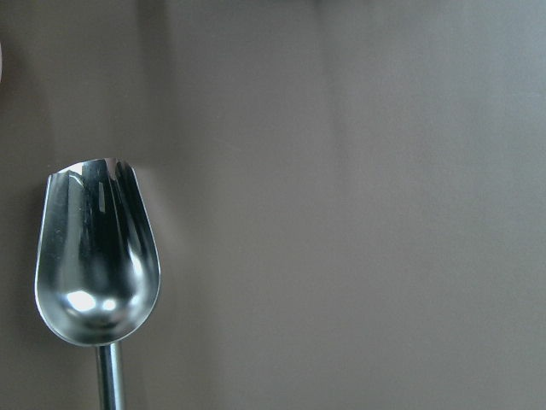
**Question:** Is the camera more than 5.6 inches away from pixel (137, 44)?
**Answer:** yes

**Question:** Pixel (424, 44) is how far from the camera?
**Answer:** Along the camera's viewing axis, pixel (424, 44) is 13.0 inches out.

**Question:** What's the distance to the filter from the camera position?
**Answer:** No filter in view, so I can't say.

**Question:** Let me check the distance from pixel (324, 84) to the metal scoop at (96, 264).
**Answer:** Straight-line distance, pixel (324, 84) to the metal scoop at (96, 264): 9.3 inches.

